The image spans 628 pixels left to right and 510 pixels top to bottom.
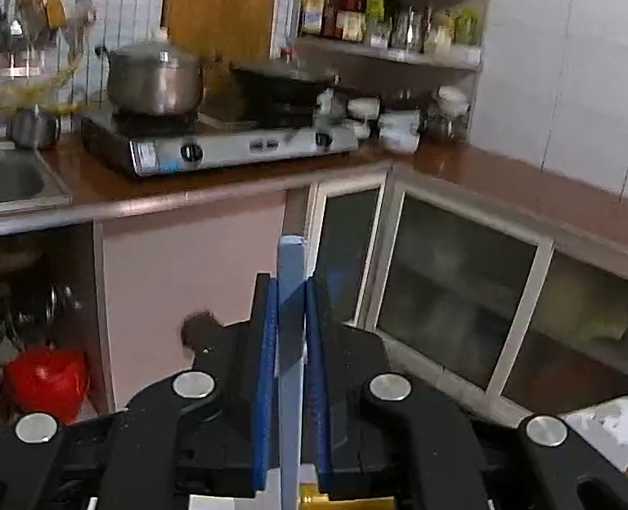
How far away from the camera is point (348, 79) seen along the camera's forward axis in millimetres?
1988

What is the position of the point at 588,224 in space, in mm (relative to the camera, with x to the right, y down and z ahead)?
(717, -54, 1185)

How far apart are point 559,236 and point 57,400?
129.1cm

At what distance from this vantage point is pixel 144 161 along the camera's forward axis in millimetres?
999

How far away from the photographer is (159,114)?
1.123m

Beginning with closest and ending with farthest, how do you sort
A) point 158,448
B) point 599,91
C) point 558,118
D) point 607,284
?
point 158,448
point 607,284
point 599,91
point 558,118

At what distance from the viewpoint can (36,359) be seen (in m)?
1.128

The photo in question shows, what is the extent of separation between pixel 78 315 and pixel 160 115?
53.0 centimetres

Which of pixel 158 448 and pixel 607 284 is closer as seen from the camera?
pixel 158 448

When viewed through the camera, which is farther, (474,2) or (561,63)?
(474,2)

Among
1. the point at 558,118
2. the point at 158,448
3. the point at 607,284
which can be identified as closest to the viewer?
the point at 158,448

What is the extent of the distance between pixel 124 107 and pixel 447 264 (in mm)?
1003

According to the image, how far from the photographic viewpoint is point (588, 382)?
1.226m

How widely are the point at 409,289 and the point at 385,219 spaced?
24.6cm

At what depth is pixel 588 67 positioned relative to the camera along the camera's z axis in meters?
1.484

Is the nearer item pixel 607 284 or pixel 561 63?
pixel 607 284

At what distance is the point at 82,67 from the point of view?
4.149ft

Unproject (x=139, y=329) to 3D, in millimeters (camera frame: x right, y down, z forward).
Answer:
(-408, 187, 1143)

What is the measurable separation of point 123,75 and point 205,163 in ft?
0.954

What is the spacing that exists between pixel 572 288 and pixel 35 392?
4.479ft

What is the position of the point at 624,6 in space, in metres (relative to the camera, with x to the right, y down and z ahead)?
(1.069, -0.776, 1.317)

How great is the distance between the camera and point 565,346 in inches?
49.70

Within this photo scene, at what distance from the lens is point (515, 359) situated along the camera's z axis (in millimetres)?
1356
